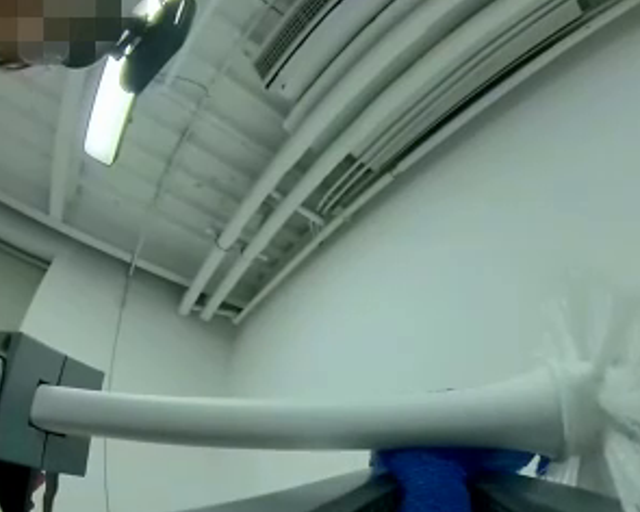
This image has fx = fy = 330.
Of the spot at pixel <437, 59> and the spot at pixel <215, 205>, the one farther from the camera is the spot at pixel <215, 205>.
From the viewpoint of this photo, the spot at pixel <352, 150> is 164 centimetres away.
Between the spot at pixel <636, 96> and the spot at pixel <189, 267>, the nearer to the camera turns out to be the spot at pixel <636, 96>.
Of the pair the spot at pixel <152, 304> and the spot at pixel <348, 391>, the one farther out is the spot at pixel <152, 304>.
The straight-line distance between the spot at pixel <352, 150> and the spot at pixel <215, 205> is 116 centimetres.
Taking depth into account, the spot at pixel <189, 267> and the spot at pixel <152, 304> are 41 centimetres apart.
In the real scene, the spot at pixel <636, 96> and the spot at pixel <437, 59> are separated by 75 centimetres, point to point.
